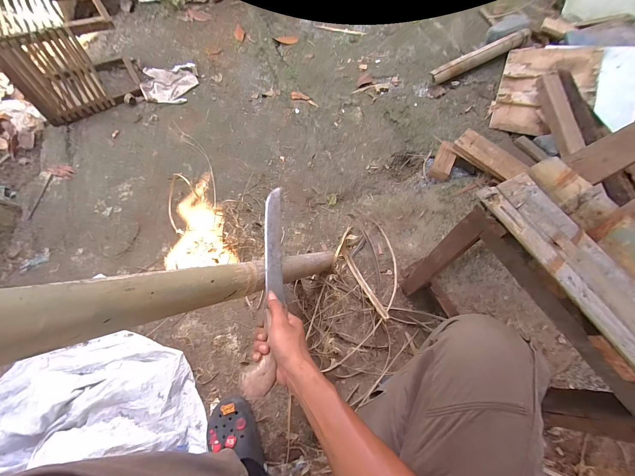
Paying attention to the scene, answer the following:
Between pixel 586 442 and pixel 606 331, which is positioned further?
pixel 586 442

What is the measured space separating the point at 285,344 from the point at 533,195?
1.373ft

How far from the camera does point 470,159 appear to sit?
1.017 metres

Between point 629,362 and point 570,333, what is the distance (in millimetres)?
66

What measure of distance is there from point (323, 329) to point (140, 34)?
5.484 ft

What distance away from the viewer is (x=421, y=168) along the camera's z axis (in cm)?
101.0

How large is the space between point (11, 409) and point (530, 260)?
1013 millimetres

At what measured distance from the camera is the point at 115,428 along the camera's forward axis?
0.586 m

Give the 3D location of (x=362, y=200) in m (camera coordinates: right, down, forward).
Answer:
(0.154, -0.130, 0.933)

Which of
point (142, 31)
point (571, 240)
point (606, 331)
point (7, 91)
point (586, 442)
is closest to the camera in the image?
point (606, 331)

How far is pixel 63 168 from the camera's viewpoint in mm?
976

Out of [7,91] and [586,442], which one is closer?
[586,442]

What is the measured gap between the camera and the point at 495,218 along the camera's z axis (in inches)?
15.32

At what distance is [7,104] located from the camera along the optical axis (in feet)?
3.541

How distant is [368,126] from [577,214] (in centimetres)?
82.7

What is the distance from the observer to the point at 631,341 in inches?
12.14

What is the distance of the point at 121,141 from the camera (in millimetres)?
1036

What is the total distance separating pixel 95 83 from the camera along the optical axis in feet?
3.460

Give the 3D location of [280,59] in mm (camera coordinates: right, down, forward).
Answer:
(-169, -828, 1257)

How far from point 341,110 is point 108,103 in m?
0.953

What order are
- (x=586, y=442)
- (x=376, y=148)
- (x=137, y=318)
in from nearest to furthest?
(x=137, y=318) < (x=586, y=442) < (x=376, y=148)

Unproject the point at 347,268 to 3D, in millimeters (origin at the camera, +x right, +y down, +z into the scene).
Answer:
(89, 92, 814)

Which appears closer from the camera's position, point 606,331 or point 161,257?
point 606,331
